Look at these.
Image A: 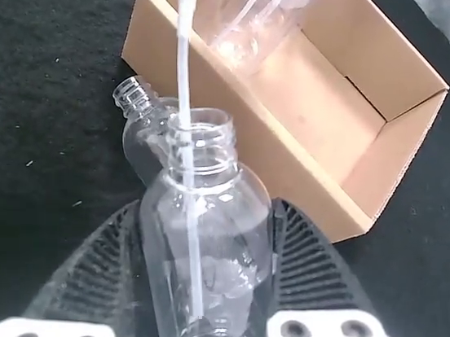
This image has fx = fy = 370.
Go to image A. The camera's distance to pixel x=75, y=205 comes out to 6.6 inches.
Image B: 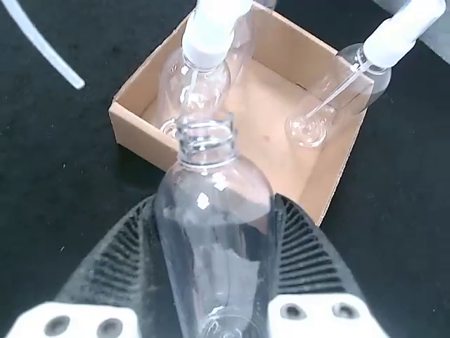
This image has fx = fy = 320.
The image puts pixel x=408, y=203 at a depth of 11.2 inches.
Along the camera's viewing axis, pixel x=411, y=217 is 11.0 inches out.
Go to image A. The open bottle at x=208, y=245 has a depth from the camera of 4.4 inches.
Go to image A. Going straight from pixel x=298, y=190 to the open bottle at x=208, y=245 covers 3.2 inches.
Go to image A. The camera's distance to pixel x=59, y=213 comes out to 6.5 inches.
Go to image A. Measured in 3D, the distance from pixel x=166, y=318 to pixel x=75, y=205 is 3.1 inches.
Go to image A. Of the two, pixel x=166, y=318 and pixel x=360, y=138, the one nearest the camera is pixel x=166, y=318.
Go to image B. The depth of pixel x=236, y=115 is 11.0 inches.
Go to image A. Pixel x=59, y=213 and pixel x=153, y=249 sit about 2.8 inches from each other.
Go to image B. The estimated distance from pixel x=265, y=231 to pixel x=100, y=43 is 9.5 inches.
